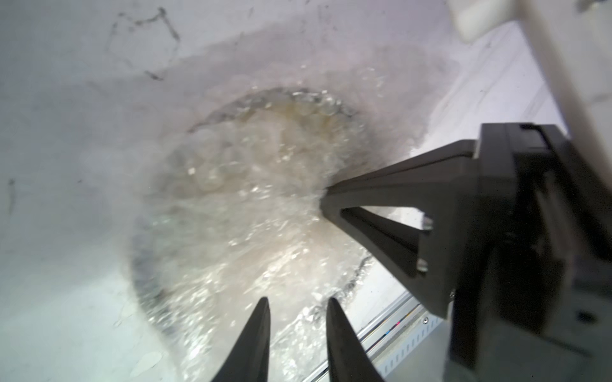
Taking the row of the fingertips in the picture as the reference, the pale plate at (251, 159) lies above it.
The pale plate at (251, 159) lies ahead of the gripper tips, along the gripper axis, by 1.7 inches.
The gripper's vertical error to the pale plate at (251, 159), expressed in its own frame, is 2.0 inches up.
